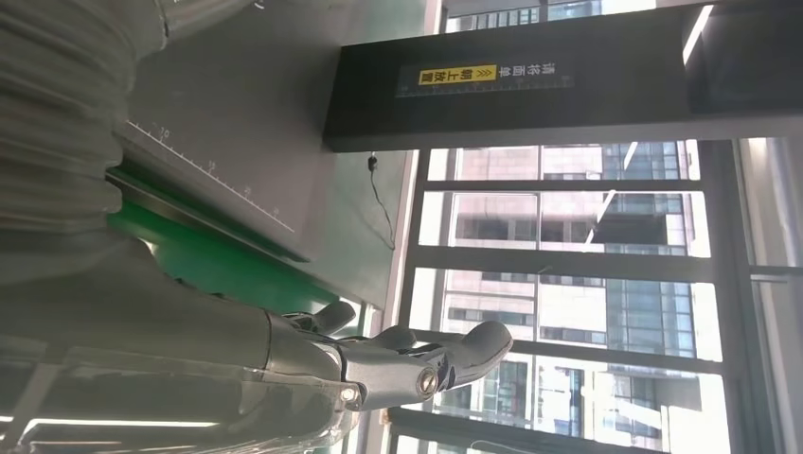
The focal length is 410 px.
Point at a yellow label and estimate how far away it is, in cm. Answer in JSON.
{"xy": [461, 75], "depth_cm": 47.7}
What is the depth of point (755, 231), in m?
2.580
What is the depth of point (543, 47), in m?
0.454
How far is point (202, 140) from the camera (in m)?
0.324
